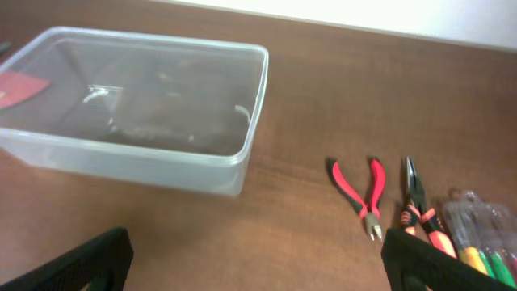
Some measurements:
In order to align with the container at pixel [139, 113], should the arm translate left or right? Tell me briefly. Looks like left.
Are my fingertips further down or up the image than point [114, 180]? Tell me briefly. The fingertips are further down in the image.
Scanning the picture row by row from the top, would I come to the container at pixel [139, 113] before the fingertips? Yes.
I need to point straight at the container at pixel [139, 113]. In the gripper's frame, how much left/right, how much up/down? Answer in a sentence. Go 18.6cm left and 5.5cm down.
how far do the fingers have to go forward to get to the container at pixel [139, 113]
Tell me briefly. 32.1cm forward.
